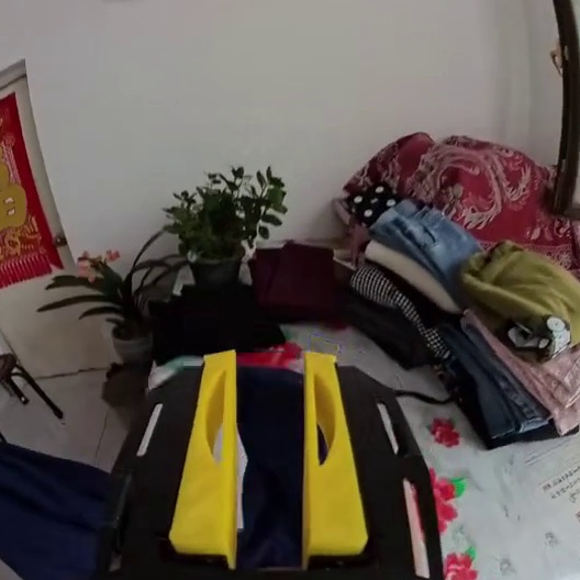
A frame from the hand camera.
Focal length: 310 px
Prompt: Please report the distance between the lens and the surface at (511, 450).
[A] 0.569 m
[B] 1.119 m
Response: A

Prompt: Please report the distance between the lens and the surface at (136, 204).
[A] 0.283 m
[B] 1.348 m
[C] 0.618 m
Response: B

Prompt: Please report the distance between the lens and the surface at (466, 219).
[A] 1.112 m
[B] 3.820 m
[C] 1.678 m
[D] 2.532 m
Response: A

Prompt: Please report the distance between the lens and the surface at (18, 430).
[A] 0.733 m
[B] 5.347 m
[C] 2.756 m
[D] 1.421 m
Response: D

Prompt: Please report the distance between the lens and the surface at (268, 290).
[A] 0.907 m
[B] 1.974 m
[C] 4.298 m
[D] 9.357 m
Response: A

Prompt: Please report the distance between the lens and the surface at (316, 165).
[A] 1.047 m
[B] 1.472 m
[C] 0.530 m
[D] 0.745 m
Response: B

